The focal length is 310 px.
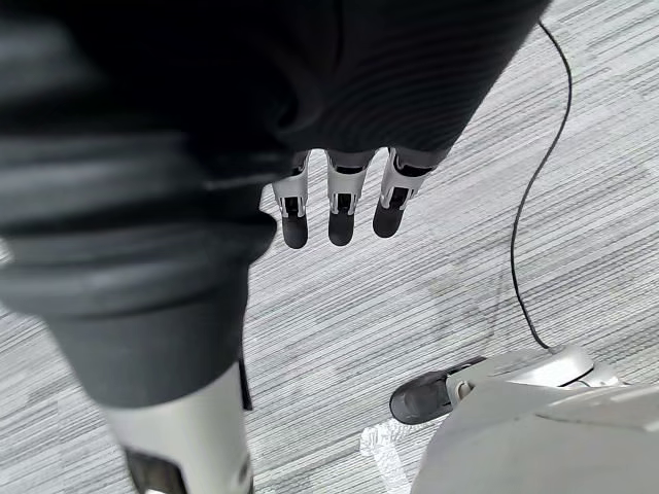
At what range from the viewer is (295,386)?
1.942ft

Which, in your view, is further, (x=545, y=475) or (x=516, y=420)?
(x=516, y=420)

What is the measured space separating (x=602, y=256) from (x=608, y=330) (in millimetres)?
121

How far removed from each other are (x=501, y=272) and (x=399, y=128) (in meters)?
0.560

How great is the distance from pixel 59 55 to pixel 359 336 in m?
0.577

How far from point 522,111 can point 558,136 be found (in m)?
0.079

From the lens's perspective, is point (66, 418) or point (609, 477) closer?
point (609, 477)

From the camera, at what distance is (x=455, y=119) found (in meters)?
0.073

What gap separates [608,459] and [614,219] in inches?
23.47

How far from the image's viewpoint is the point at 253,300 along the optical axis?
25.72 inches

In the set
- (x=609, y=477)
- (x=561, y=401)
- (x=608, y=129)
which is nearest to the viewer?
(x=609, y=477)

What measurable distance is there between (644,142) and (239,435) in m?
0.776

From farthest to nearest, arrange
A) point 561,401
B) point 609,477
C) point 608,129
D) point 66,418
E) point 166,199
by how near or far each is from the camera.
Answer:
point 66,418
point 608,129
point 561,401
point 609,477
point 166,199

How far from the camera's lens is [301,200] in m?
0.153

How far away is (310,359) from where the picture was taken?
594 mm

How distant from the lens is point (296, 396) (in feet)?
1.929

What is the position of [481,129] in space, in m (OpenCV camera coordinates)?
(0.312, -0.252, 0.599)

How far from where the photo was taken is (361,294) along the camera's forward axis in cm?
59.2

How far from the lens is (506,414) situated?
14.4cm

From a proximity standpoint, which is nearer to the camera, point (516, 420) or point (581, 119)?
point (516, 420)

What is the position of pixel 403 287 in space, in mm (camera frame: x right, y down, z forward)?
(155, 52, 577)

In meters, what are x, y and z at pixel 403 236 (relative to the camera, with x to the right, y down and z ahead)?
(0.160, -0.045, 0.595)

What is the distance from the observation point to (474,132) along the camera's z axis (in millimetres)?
600
